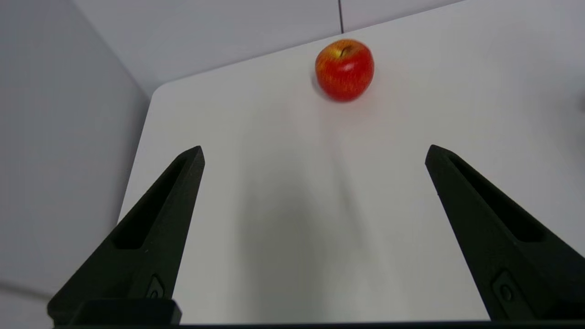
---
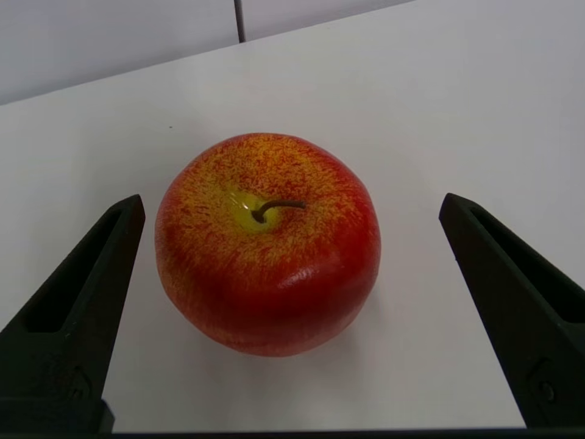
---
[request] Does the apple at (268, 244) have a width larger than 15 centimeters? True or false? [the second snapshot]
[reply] False.
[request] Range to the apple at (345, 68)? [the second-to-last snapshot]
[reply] 38.2 centimeters.
